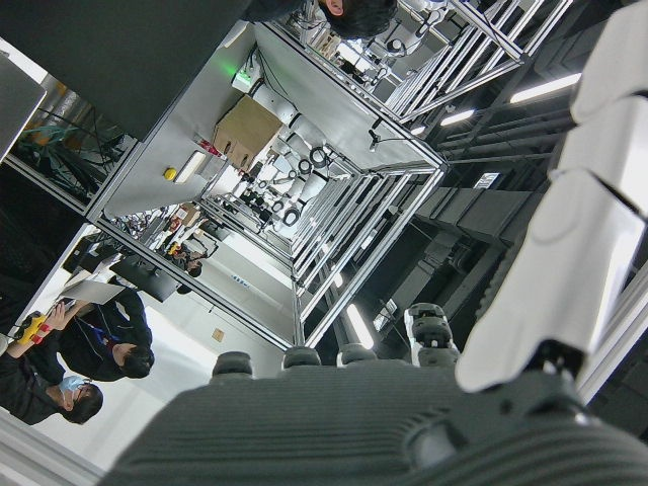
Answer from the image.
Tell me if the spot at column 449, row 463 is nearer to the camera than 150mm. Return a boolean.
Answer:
True
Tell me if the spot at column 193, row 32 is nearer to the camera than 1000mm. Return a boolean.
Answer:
True
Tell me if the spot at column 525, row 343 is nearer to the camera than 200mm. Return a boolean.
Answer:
True
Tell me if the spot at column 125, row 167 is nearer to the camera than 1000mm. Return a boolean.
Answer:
False
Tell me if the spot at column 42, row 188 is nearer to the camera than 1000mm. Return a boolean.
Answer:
False
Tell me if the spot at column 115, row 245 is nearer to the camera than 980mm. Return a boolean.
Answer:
False
